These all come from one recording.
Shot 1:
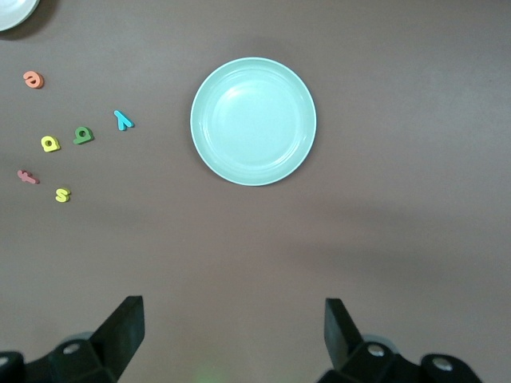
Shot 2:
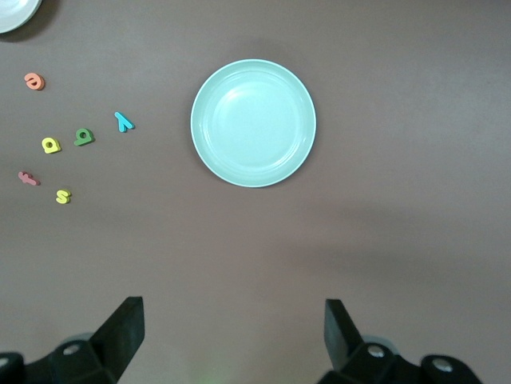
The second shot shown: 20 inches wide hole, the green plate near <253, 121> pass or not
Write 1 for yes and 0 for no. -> 1
